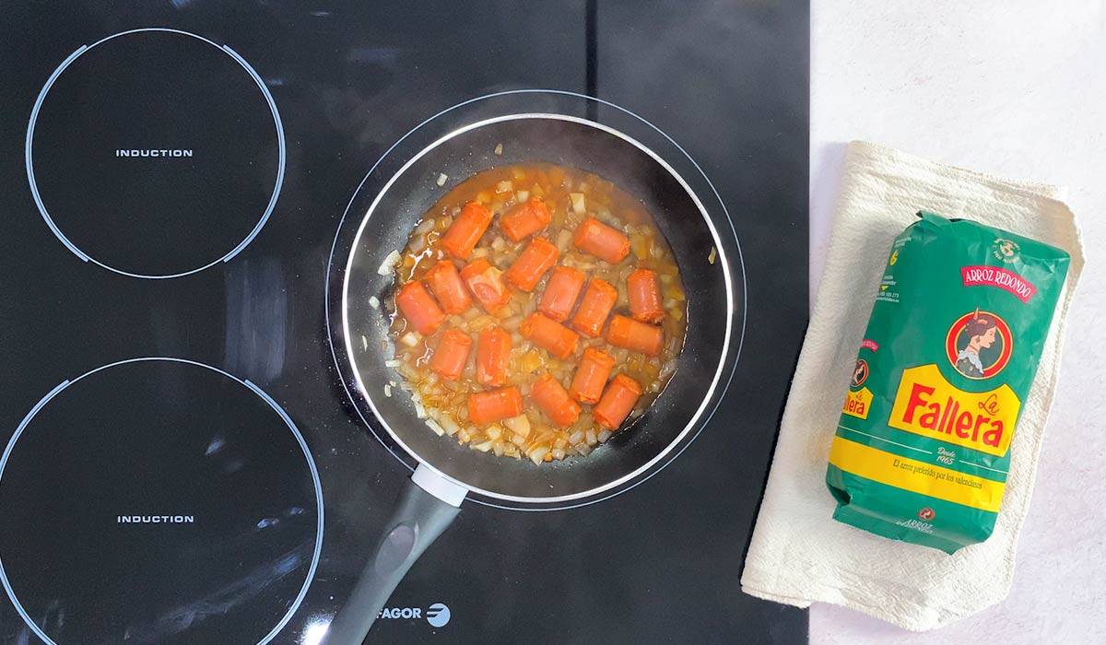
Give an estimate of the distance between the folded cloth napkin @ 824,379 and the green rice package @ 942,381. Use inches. 3.3
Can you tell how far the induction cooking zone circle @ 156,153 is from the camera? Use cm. 66.2
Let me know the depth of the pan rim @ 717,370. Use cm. 64.9
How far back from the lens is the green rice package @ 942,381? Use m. 0.607
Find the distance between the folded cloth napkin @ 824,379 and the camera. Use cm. 67.1
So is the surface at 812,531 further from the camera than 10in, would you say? Yes.
